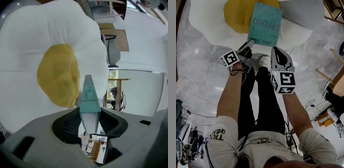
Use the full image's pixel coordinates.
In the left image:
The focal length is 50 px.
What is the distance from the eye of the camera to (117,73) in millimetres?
1076

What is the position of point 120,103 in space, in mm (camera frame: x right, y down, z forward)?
(546, 298, 596)

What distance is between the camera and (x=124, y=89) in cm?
101.3

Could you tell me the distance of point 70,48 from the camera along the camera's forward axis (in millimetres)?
247

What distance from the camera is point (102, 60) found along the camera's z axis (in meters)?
0.46

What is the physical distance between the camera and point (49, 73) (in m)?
0.17

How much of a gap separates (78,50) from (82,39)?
8.4 centimetres

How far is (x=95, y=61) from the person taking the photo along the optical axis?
1.454 feet

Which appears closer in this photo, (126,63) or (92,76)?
(92,76)

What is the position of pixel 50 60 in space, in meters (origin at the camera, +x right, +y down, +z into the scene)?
(-0.122, -0.084, 0.152)

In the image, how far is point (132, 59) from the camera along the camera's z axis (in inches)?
27.71

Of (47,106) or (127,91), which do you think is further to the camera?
(127,91)

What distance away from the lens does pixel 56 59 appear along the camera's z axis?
0.577 feet

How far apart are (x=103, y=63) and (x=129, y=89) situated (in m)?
1.11

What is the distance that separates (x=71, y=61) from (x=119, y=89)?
0.74 m

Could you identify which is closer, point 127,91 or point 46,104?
point 46,104

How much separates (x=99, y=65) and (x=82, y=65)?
17.9 centimetres

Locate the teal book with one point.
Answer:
(88,95)
